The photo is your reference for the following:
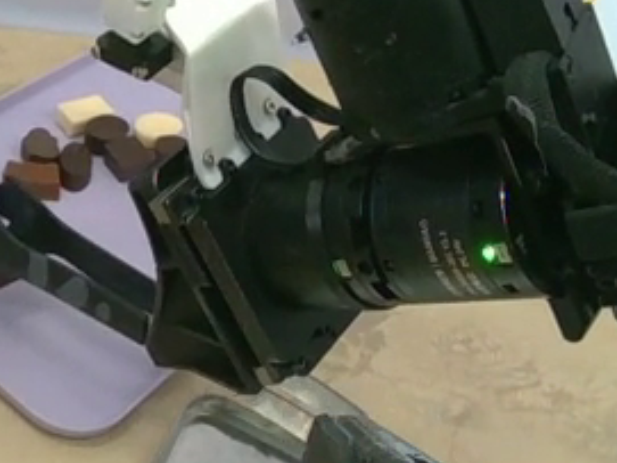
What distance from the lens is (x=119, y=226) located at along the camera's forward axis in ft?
2.016

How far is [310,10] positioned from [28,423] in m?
0.294

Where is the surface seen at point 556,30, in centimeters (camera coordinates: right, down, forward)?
(6.4, -5.3, 28.4)

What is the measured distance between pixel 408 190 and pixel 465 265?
2.9cm

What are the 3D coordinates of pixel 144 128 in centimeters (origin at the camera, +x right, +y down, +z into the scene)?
(-11.4, -7.1, 67.3)

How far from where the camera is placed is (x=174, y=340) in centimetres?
42.8

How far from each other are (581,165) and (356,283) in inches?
3.58

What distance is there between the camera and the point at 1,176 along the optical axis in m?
0.603

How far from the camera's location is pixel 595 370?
70.0 centimetres

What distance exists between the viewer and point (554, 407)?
658mm

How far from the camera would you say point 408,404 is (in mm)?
609

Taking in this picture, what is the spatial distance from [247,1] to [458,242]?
0.117m

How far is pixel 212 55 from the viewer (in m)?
0.343

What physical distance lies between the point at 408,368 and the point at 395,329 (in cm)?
3.0

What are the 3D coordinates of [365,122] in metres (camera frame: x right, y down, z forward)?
(0.015, -0.033, 0.306)

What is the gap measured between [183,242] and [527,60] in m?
0.140

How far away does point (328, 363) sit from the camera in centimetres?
60.7

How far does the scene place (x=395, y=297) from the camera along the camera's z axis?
33.7 centimetres
